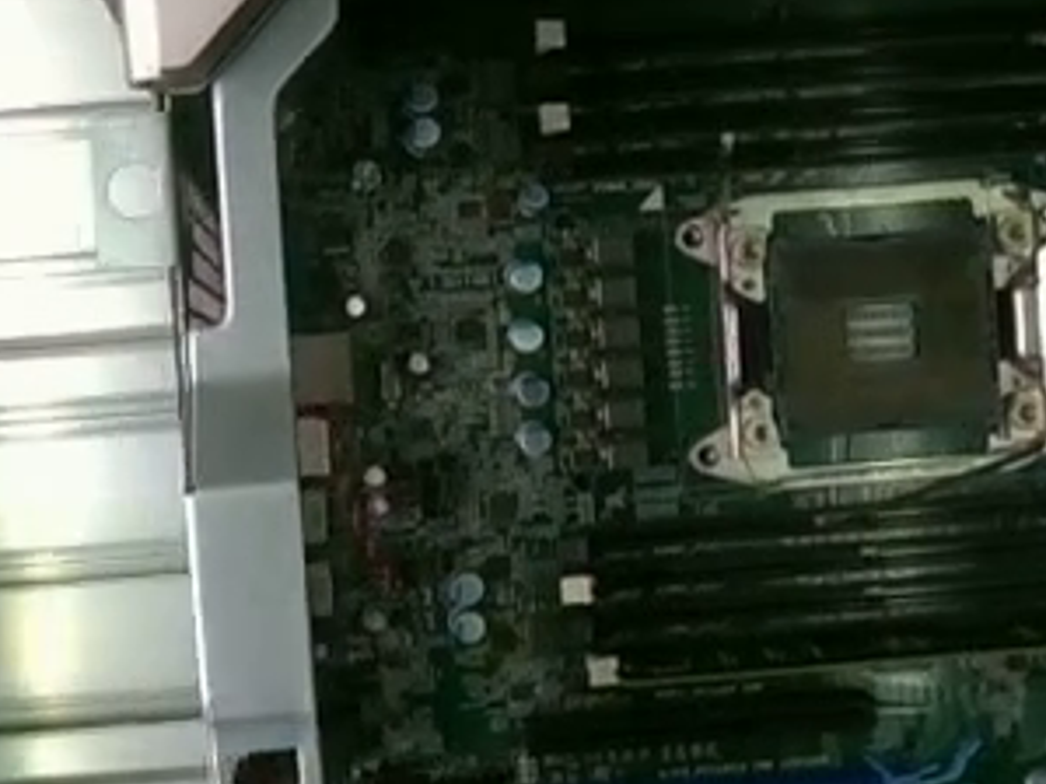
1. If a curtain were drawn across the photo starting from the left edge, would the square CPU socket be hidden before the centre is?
no
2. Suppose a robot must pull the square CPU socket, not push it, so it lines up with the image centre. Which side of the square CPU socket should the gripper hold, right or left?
left
